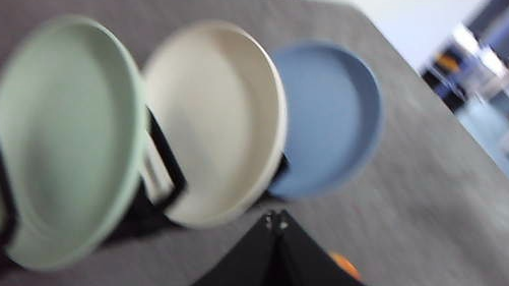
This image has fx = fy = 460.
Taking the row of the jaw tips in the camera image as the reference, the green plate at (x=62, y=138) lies above it.
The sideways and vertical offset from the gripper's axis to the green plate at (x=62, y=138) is 7 inches left and 3 inches down.
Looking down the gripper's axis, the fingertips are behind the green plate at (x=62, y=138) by 10 inches.
